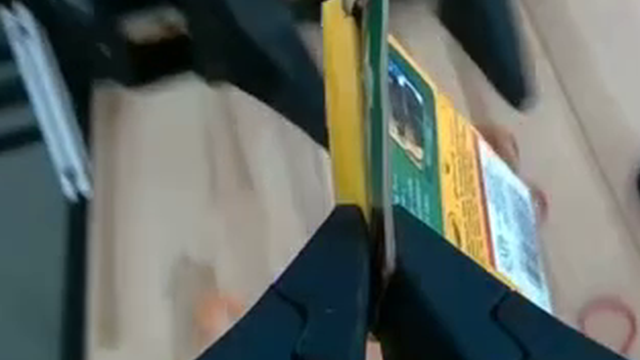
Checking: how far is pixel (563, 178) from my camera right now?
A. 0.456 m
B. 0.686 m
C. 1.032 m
A.
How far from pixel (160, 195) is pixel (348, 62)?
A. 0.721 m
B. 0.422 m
B.
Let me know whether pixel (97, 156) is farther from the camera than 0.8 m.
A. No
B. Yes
A.
